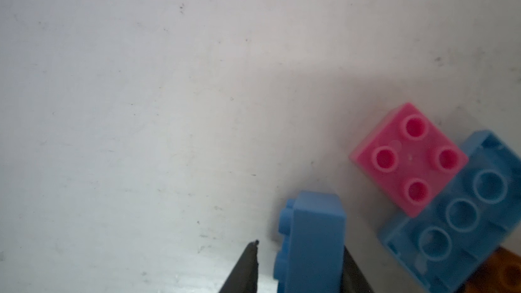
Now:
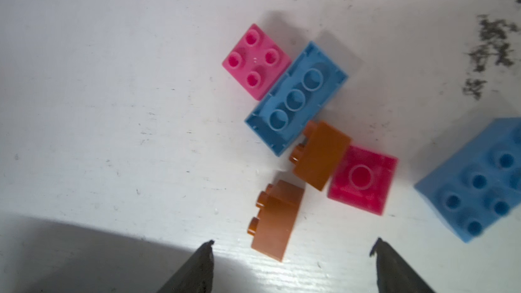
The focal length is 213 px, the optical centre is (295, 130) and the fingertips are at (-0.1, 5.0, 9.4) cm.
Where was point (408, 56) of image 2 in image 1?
out of view
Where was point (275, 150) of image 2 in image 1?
[434, 292]
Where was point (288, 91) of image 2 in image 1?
[452, 200]
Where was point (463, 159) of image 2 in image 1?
out of view
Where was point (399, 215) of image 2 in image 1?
out of view
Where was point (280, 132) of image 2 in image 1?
[439, 263]
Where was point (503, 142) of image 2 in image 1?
out of view
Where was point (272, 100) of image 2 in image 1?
[427, 212]
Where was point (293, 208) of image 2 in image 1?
out of view
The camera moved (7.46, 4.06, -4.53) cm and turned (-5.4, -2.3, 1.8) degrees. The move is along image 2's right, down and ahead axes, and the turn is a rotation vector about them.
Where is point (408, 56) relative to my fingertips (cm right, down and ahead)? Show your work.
In image 1: out of view, so can't triangulate
Estimated depth: about 13.5 cm
Right of the camera: about 7.2 cm
Down from the camera: about -4.4 cm
Offset = (right, down, depth) - fingertips = (7.2, -4.4, 13.5) - (-0.1, 5.0, 9.4) = (7.3, -9.4, 4.1) cm
If I closed now, would that point be between the fingertips? no
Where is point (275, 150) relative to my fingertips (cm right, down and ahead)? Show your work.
In image 1: (434, 292)
Lens distortion: small
Corrected for the turn = (434, 292) rotated by (5.4, 2.3, -1.8) degrees = (442, 262)
Disparity in x = 442 - 275 = 167 px
Pixels from centre = 442 - 295 = 147 px
Depth = (focal length * move right - pixels from centre * move ahead) / disparity = (213 * 7.46 - 147 * (-4.53)) / 167 = (1588.98 - (-665.91)) / 167 = 2254.89 / 167 = 13.5 cm
Right of the camera: about -1.3 cm
Down from the camera: about 1.1 cm
Offset = (right, down, depth) - fingertips = (-1.3, 1.1, 13.5) - (-0.1, 5.0, 9.4) = (-1.2, -3.9, 4.1) cm
If I closed now, would that point be between the fingertips? no
